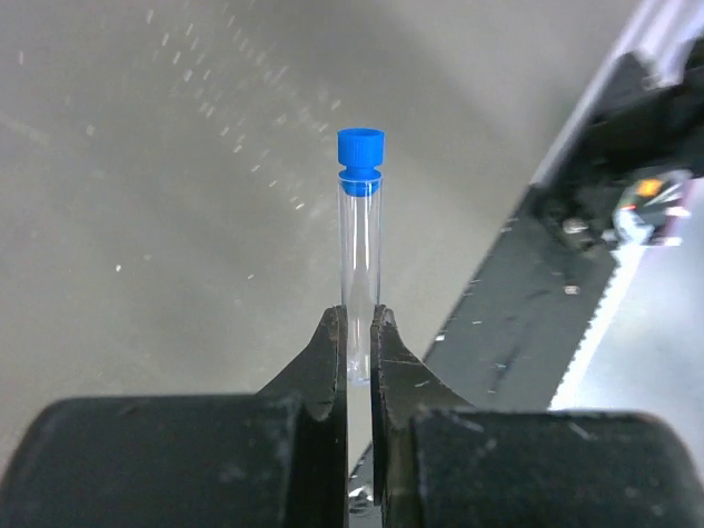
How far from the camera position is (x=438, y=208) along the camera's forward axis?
1.053 ft

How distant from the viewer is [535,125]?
0.359 m

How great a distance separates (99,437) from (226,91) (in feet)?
0.896

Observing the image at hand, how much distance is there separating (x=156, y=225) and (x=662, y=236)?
0.431 meters

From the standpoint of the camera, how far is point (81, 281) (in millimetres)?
238

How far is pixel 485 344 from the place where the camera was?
32.5 centimetres

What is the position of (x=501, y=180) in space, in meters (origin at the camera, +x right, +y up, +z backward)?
(0.119, 0.066, -0.343)

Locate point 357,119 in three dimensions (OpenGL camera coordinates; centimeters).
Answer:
(0.4, 10.0, -30.2)

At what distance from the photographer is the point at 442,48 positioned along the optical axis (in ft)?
1.083

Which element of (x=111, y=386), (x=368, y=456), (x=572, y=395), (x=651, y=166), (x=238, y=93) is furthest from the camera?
(x=572, y=395)

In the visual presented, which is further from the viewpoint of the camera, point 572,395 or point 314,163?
point 572,395

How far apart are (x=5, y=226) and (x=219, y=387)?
0.467ft

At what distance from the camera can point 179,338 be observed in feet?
0.833

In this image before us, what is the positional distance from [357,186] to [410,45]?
247mm

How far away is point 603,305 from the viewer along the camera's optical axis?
1.211 ft

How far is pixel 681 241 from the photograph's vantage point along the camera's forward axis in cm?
41.2

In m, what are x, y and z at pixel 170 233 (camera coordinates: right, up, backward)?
(-0.106, 0.018, -0.255)

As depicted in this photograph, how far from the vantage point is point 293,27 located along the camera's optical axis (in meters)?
0.289

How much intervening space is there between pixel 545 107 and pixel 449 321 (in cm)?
20.4

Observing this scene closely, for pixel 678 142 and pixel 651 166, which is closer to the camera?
pixel 678 142

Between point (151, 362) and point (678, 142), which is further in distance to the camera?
point (678, 142)

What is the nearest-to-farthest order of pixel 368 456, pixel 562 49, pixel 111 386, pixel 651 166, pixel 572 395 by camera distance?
pixel 368 456 < pixel 111 386 < pixel 651 166 < pixel 572 395 < pixel 562 49

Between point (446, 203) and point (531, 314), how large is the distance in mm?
112
